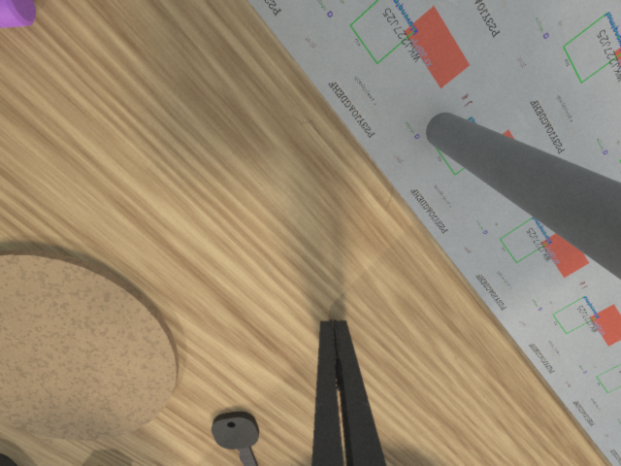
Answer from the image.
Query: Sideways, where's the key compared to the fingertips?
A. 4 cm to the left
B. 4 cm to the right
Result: A
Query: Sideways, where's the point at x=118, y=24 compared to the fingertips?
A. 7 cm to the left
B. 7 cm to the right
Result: A
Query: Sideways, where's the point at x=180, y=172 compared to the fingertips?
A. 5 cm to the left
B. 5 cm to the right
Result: A
